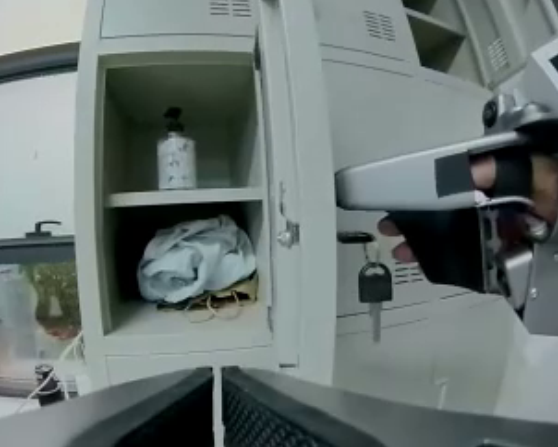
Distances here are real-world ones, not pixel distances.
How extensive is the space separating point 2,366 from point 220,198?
1432 millimetres

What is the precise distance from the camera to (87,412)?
0.059m

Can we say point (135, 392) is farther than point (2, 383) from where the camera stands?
No

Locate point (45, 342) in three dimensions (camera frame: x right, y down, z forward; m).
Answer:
(-1.009, 0.538, 0.899)

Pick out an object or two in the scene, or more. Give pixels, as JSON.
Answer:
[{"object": "door", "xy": [298, 202]}]

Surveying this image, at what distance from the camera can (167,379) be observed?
0.088 metres

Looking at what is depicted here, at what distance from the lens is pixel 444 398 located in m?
0.528

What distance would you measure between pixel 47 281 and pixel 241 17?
47.26 inches

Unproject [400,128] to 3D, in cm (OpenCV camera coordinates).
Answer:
(22.0, -16.9, 49.0)

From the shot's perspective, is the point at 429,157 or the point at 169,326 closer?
the point at 429,157

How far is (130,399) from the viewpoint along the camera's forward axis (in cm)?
7.1

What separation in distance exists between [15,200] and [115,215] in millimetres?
891

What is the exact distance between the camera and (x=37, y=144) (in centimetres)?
87.2

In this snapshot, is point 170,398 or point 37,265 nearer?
point 170,398

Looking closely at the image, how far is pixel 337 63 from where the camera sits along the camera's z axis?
0.454 m

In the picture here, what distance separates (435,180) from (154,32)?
43.9cm

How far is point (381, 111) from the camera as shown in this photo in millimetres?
478

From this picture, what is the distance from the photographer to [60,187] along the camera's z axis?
905 mm
